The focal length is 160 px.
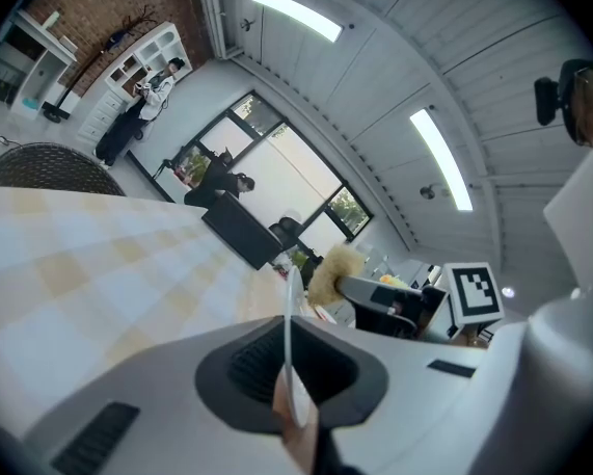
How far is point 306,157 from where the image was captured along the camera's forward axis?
8.972ft

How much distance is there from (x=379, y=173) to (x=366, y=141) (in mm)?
609

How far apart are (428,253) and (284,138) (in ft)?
11.756

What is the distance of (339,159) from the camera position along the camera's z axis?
263.6cm

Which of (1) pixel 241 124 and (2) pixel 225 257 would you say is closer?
(2) pixel 225 257

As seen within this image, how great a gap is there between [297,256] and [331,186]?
4.779 ft

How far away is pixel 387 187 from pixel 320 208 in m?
1.309

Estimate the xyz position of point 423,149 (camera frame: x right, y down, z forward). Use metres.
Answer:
(1.599, -1.101, 1.531)

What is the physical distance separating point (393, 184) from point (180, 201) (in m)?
3.662

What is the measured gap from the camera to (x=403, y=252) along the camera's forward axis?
9.904ft

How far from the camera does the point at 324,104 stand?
6.858 feet

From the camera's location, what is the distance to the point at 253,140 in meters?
2.512

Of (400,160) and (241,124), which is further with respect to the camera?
(241,124)

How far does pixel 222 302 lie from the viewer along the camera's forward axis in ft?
0.581

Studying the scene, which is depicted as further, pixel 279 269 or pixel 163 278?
pixel 279 269

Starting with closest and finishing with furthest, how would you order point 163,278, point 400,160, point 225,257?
point 163,278
point 225,257
point 400,160

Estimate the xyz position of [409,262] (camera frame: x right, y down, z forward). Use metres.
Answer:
(2.465, 0.536, 3.014)

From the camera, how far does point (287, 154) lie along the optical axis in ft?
8.740

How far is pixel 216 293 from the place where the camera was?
0.182 m

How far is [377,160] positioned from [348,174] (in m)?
0.585

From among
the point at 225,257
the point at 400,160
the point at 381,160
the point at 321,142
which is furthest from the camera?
the point at 321,142

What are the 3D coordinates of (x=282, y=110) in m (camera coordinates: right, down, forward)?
(-0.227, -2.400, 2.493)

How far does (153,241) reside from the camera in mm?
146
